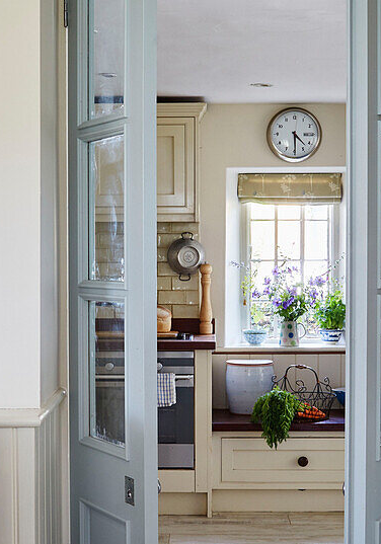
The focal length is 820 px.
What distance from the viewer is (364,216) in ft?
7.36

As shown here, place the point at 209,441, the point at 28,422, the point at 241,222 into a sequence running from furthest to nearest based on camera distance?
the point at 241,222
the point at 209,441
the point at 28,422

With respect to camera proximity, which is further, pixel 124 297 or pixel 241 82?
pixel 241 82

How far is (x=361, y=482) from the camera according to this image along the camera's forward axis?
227cm

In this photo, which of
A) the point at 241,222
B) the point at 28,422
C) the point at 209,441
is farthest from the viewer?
the point at 241,222

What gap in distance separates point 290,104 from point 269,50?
141cm

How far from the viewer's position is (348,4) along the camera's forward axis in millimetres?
2281

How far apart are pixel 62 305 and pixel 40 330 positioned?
29cm

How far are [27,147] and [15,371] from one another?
624 mm

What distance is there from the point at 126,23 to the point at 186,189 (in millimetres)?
2879

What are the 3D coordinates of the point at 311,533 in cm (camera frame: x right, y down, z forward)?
(63, 137, 429)

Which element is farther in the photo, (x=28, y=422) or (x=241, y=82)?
(x=241, y=82)

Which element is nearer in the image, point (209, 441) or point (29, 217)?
point (29, 217)

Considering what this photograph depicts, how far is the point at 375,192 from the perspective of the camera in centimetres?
227

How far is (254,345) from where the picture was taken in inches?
222

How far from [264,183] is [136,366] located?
3600mm

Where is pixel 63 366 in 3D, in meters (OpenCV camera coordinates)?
(-0.40, 0.30, 2.56)

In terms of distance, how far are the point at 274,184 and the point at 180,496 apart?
227 cm

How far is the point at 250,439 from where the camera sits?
4621mm

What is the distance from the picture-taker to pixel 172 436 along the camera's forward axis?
4.54 meters

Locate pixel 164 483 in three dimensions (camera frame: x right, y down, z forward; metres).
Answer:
(-0.15, 1.18, 4.54)

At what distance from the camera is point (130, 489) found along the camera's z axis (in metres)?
2.29

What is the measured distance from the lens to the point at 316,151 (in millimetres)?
5646
